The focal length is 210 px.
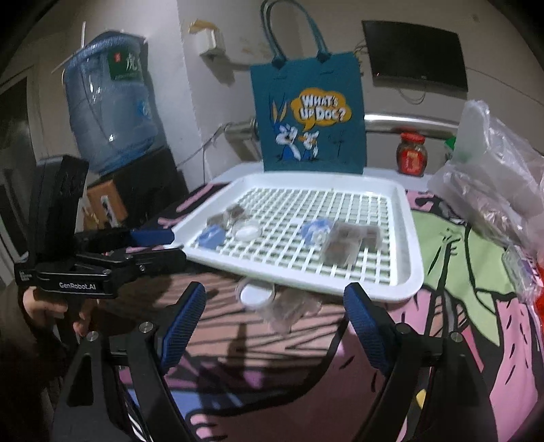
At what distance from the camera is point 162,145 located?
57.1 cm

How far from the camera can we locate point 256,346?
0.16m

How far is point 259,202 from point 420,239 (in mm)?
266

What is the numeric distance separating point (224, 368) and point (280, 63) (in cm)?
55.7

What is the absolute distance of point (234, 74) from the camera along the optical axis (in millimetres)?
594

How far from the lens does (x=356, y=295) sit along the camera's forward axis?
99mm

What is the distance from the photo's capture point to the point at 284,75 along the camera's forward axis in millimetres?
395

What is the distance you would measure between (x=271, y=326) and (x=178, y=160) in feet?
2.05

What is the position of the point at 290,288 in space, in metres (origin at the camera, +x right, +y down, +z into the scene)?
(0.016, 0.057, 0.190)

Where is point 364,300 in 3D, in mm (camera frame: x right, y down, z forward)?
(46, 36, 93)

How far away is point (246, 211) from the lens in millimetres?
317

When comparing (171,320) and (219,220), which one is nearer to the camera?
(171,320)

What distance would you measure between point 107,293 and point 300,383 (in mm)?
152

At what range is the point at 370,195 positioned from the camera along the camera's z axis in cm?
33.1

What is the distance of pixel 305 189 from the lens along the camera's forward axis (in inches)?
15.08

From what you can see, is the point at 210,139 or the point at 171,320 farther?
the point at 210,139

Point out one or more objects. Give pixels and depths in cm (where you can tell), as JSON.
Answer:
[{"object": "clear packet", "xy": [292, 307]}, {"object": "red-lidded jar", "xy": [412, 155], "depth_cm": 38.6}, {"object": "white slatted tray", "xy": [413, 238], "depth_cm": 19.1}, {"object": "water jug", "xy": [109, 102]}]
